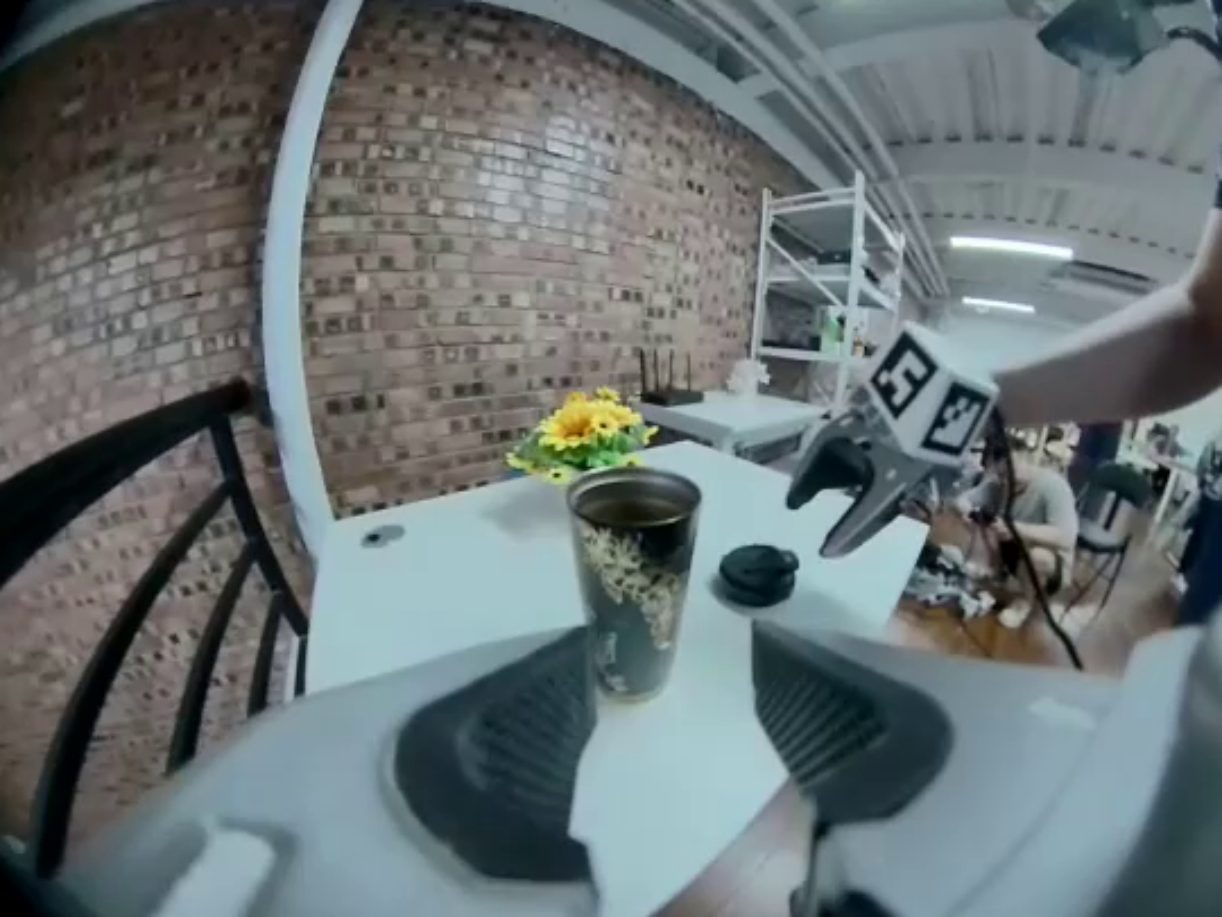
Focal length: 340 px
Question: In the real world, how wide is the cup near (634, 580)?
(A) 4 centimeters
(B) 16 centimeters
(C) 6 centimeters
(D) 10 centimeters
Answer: (C) 6 centimeters

